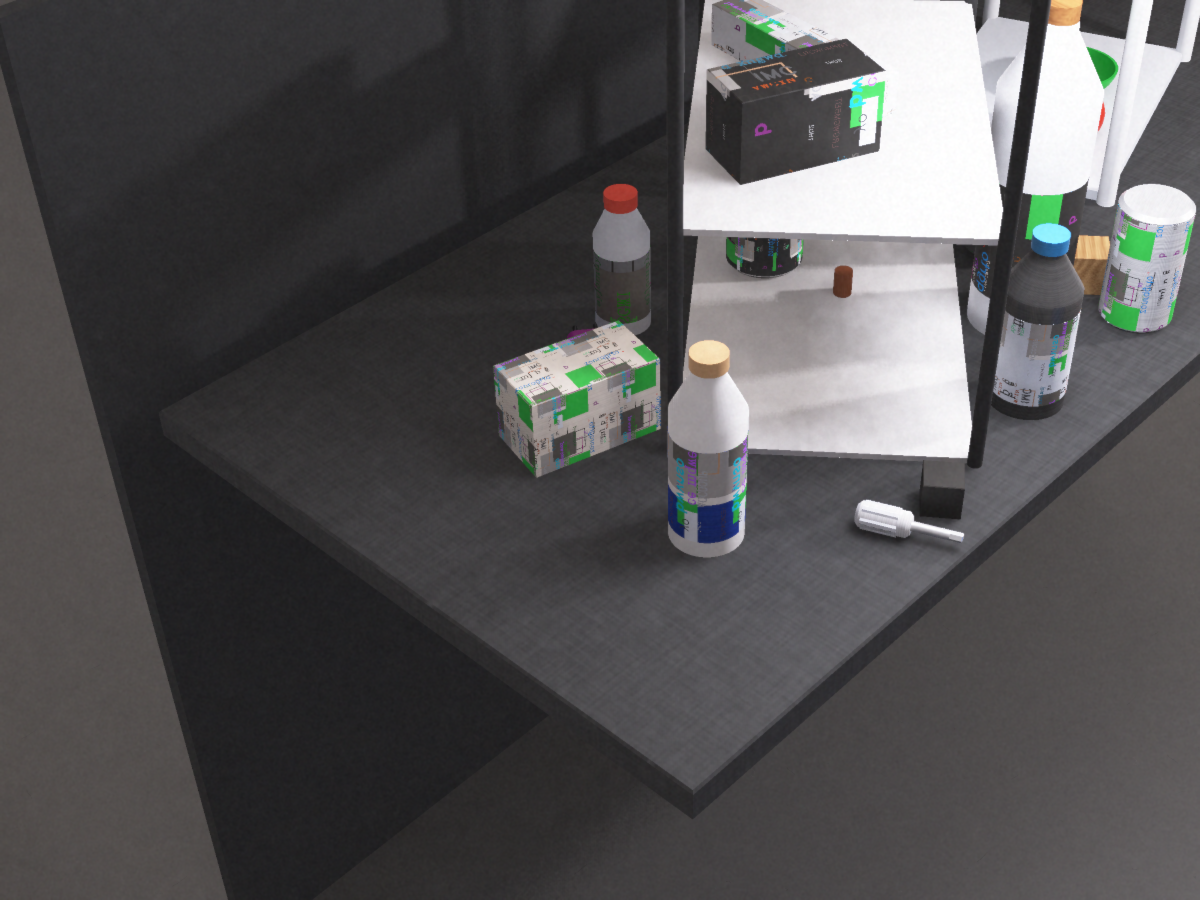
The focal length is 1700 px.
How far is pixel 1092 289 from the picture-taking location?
1.596 meters

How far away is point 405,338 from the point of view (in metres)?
1.575

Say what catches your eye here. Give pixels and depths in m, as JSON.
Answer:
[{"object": "cap", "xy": [842, 281], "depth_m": 1.585}, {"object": "bottle", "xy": [622, 262], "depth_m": 1.516}]

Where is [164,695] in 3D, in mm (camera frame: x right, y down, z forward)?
(-623, 351, 2431)

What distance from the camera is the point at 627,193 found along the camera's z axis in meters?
1.499

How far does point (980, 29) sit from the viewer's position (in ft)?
6.617

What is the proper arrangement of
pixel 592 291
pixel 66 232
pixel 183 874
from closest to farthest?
1. pixel 66 232
2. pixel 592 291
3. pixel 183 874

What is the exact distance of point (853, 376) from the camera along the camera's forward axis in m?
1.502

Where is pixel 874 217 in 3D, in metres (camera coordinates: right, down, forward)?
(0.211, -0.178, 1.304)

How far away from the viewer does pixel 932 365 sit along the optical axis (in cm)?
151.1

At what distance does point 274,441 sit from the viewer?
1462mm

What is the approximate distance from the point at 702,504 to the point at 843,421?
211mm

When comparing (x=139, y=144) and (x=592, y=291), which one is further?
(x=592, y=291)

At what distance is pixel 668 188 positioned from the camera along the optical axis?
4.176 ft

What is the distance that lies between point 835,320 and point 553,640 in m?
0.472

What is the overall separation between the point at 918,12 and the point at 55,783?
5.029 ft

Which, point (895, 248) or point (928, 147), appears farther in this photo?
point (895, 248)

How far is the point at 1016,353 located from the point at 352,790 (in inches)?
42.51
